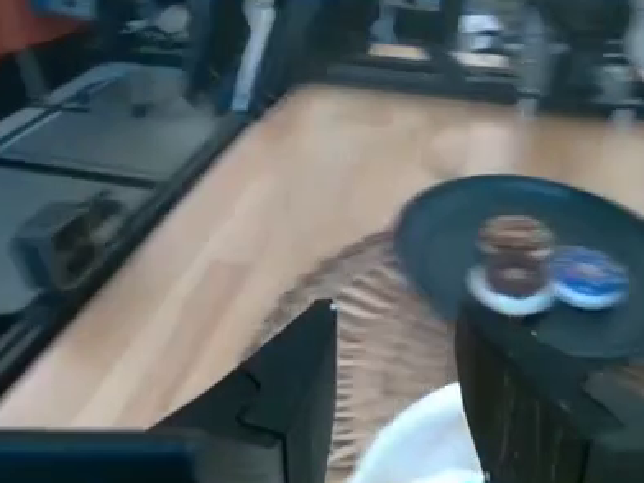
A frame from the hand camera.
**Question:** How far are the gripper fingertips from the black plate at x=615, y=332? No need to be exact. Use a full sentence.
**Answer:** Distance from the claw tips to the black plate at x=615, y=332 is estimated at 27 cm.

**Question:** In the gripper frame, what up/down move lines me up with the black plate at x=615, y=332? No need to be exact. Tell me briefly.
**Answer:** Shift 11 cm down.

